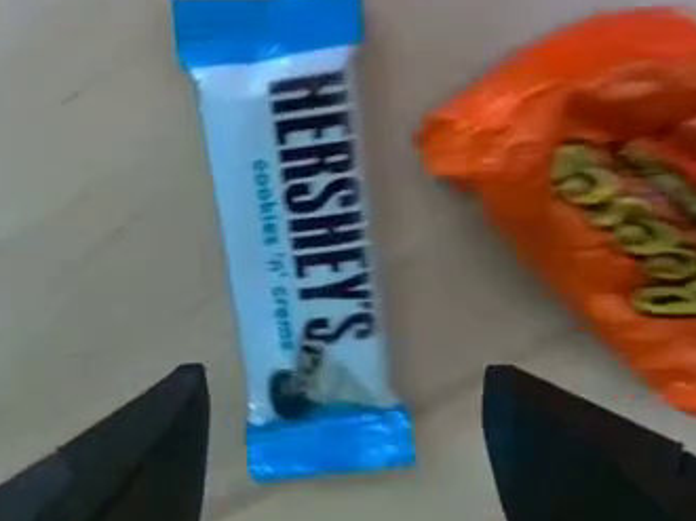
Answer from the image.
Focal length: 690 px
### If the picture were mirrored vertically, on which side of the orange candy at (652, 224) would the blue-and-white bar show up, right or left?
1) left
2) right
1

### Which side of the orange candy at (652, 224), right or left, should a spoon go if it must sit between the orange candy at (652, 224) and the blue-and-white bar in the picture?
1) right
2) left
2

